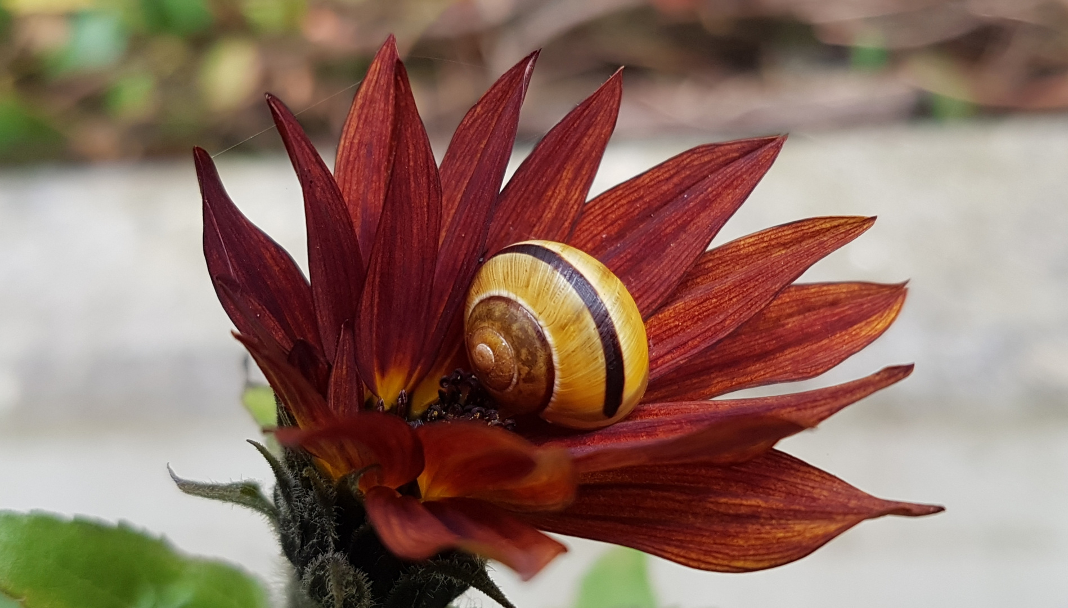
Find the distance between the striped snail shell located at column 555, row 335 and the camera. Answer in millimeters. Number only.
128
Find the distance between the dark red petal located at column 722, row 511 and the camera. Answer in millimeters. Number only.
128
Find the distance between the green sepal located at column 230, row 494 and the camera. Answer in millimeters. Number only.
131
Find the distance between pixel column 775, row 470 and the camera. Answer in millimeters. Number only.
130
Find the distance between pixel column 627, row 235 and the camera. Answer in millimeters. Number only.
151
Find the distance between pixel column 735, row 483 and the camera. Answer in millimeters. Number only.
130
